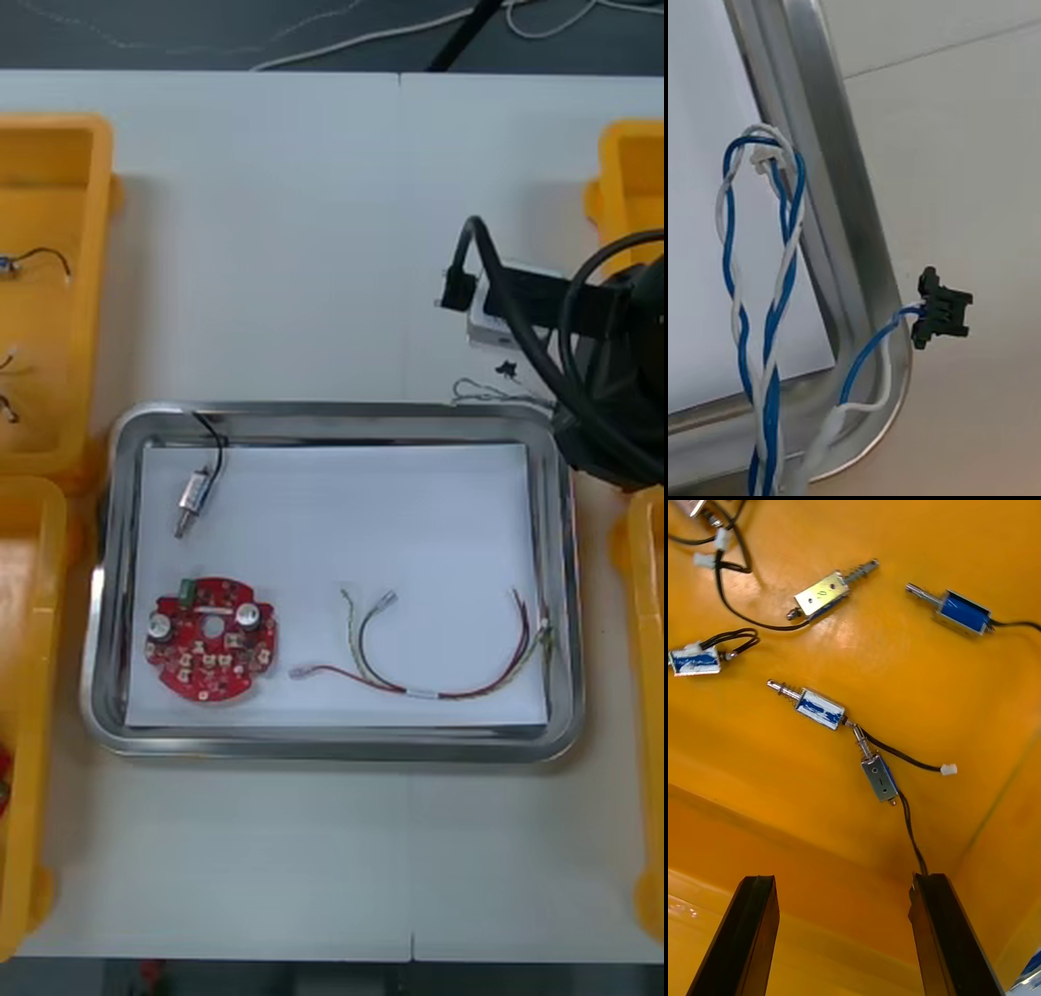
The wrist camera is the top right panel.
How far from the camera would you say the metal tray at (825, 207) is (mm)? 202 millimetres.
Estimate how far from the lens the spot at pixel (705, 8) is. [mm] 212 millimetres.
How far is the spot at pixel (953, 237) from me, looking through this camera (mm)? 236 millimetres.
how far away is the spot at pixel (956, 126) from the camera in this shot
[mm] 232 millimetres.
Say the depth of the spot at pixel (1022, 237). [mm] 240 millimetres.
